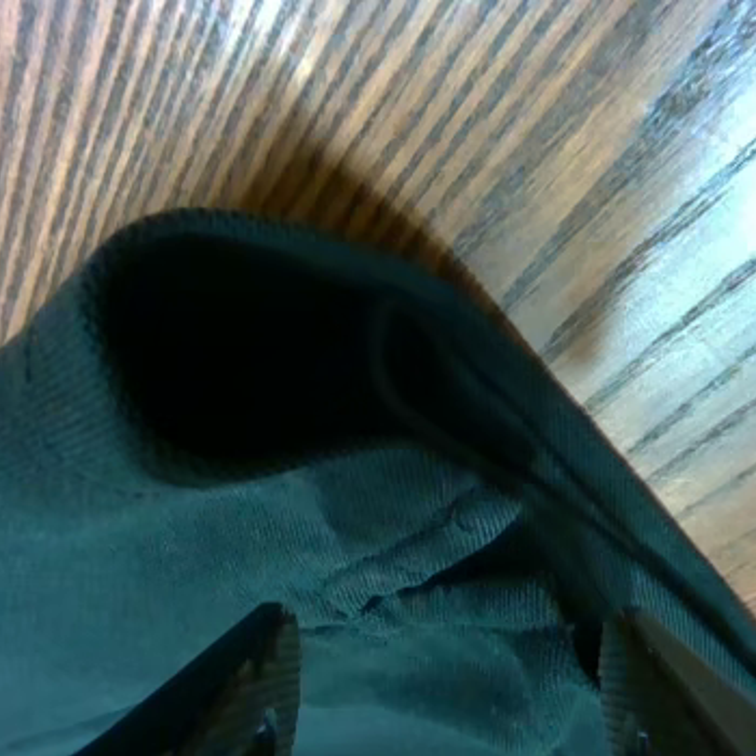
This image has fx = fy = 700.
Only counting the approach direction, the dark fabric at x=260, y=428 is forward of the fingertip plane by 20 millimetres.
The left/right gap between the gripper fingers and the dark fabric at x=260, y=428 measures 28 millimetres to the left.
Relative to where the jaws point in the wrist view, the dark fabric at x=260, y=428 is 22 millimetres up.
